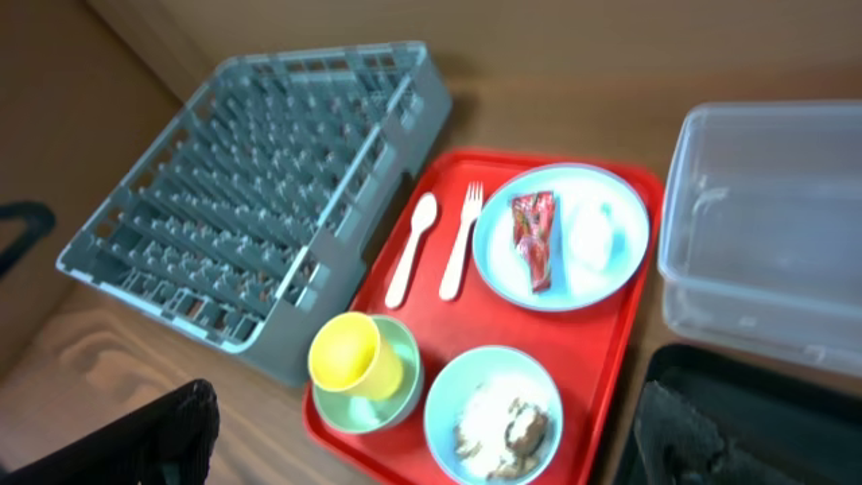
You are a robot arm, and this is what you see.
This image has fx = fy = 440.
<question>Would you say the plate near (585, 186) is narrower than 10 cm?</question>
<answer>No</answer>
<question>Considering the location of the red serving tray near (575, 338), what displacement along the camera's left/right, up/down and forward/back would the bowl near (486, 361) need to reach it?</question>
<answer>Right 8.7 cm, up 2.2 cm, back 0.1 cm</answer>
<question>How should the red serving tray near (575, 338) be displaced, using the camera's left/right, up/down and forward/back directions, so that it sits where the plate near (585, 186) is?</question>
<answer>Right 3.7 cm, up 15.8 cm, forward 7.5 cm</answer>
